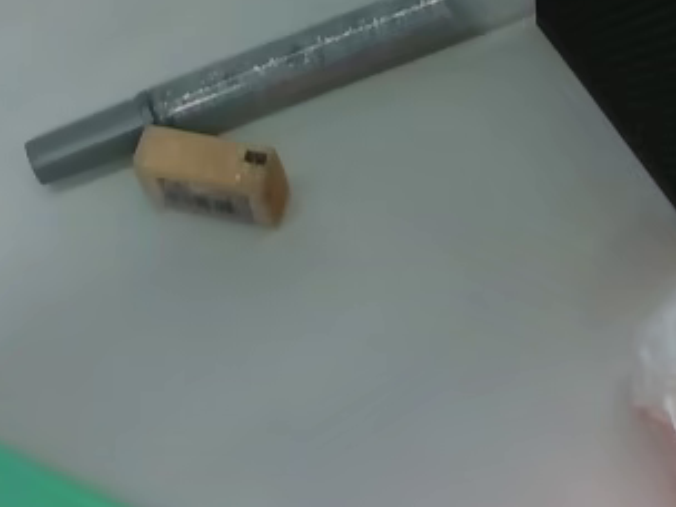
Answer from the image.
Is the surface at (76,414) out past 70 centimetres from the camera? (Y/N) N
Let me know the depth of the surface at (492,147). 32 centimetres
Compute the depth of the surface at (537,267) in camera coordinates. 31 centimetres
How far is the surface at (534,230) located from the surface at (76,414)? 11 centimetres
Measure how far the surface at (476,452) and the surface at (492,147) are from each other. 7 centimetres
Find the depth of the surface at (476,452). 29 centimetres
